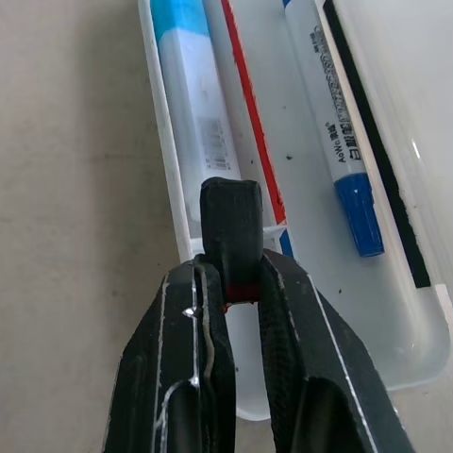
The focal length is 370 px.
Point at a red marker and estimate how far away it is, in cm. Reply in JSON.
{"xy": [230, 226], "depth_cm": 9.2}
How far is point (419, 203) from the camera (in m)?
0.140
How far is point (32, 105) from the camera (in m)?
0.159
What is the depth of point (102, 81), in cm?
16.4
